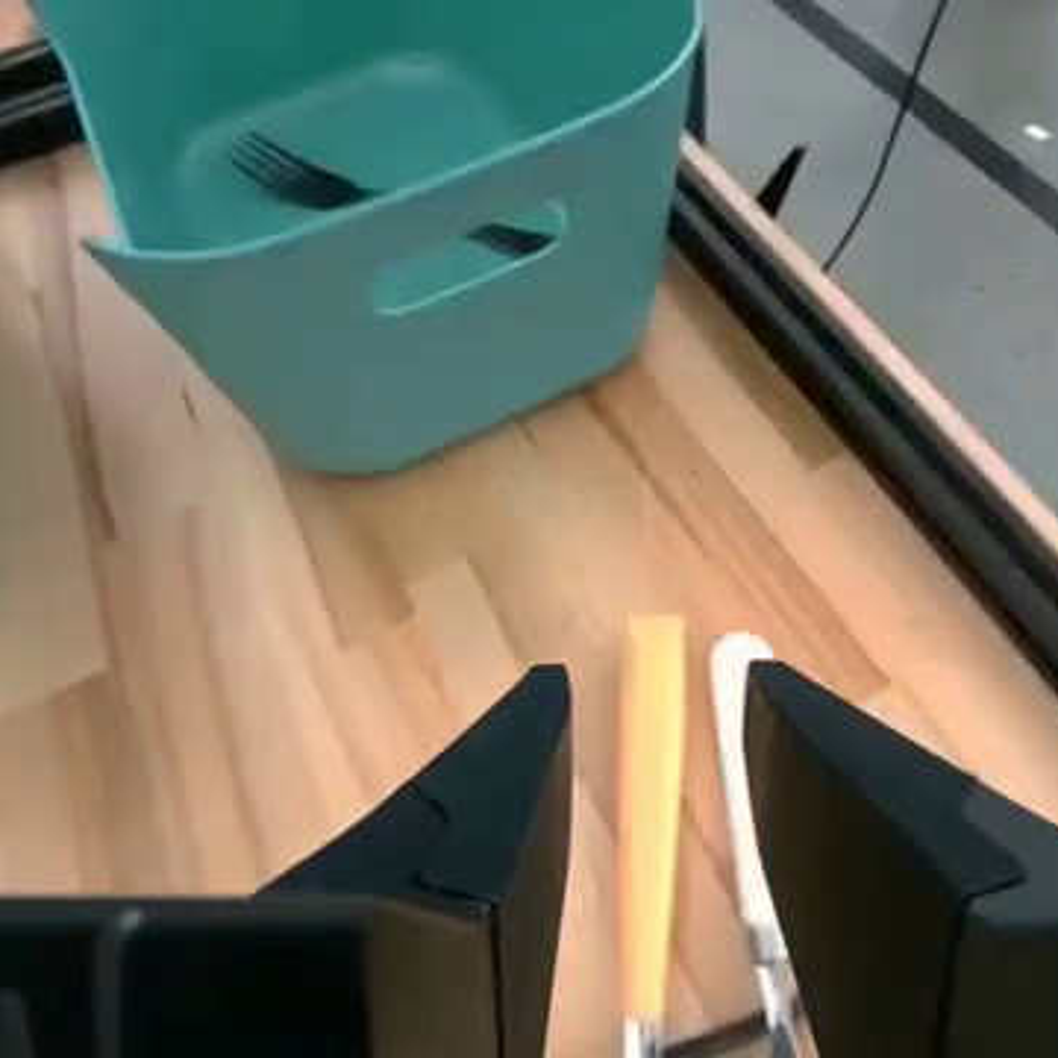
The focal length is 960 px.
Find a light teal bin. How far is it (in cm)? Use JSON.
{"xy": [380, 204], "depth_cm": 23.3}
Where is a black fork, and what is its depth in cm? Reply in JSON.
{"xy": [280, 168], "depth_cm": 43.2}
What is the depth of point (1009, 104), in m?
1.74
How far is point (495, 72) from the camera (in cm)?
42.4
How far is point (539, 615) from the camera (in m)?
0.30
